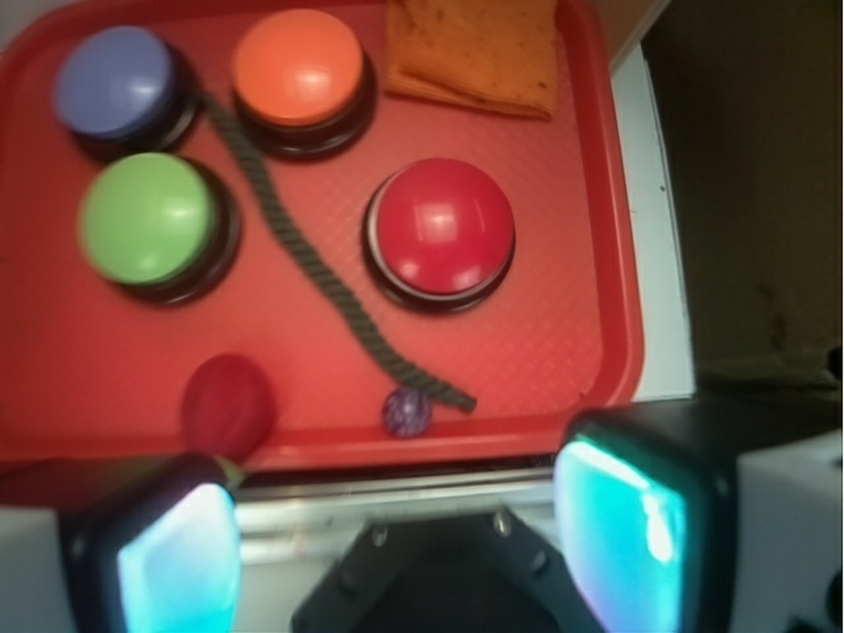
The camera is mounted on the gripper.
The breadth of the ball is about 2.5 centimetres.
